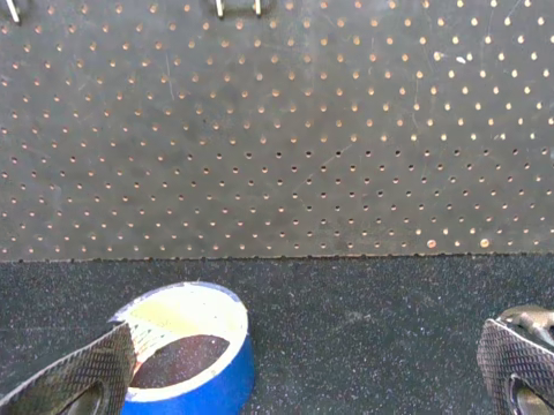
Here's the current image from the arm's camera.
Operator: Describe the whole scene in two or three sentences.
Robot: A roll of blue tape lies on a dark, speckled surface, close to the left gripper finger. Behind it stands a dark grey board with many small holes, and parts of metal hooks show at its top edge. Mesh-textured gripper fingers reach in from the lower left and right.
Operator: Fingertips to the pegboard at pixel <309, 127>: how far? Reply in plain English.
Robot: Around 9.3 in, I'd say.
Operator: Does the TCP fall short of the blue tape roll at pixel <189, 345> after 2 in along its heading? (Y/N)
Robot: Y
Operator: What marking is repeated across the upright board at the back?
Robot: Rows of small round holes
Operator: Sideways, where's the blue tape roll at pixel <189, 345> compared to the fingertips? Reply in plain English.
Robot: 3.5 in left.
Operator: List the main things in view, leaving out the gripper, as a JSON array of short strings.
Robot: ["roll of tape", "perforated board", "metal hooks", "dark speckled surface"]
